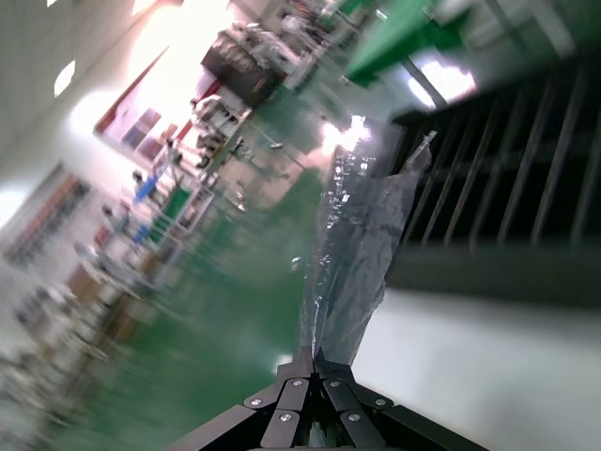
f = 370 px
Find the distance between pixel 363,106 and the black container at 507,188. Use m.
3.34 meters
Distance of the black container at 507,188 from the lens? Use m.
0.49 meters
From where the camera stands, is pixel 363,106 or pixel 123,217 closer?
pixel 363,106
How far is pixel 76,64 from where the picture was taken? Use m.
6.51 meters
